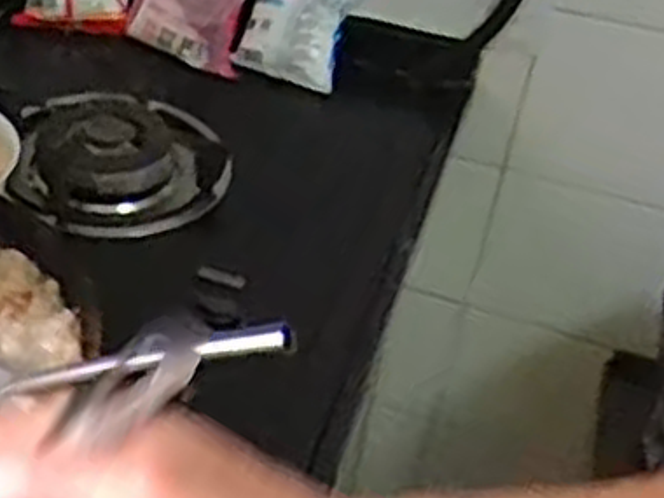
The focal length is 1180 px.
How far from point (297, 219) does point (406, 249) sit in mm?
156

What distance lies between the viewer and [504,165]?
1556 mm

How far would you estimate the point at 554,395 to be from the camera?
5.766ft

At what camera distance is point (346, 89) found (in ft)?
4.770

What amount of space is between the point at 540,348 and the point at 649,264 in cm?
19.8

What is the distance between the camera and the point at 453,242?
1.636 meters

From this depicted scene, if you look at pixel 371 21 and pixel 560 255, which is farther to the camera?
pixel 560 255

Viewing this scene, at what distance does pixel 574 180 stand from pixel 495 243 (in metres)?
0.142

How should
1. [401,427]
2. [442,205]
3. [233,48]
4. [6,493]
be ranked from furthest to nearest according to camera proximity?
[401,427]
[442,205]
[233,48]
[6,493]

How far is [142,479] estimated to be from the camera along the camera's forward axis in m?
0.305

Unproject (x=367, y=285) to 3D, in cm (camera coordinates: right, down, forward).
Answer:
(4.6, 5.0, 166.8)

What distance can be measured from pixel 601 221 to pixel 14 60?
78.1cm

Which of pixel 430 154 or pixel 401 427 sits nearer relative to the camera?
pixel 430 154

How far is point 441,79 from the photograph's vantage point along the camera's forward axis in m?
1.492

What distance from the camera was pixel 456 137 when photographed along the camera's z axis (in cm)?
153.9

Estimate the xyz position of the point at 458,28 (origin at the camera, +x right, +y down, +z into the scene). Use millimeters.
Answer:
(152, -270, 1474)

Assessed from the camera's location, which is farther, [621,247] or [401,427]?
[401,427]

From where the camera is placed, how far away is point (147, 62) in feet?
4.738

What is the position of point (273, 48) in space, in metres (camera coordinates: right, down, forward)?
(-0.070, -0.242, 1.415)

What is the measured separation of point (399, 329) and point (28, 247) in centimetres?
94.8

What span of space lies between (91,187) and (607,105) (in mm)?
679

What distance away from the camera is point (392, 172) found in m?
1.547

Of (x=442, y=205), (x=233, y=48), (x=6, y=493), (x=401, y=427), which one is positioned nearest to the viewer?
(x=6, y=493)
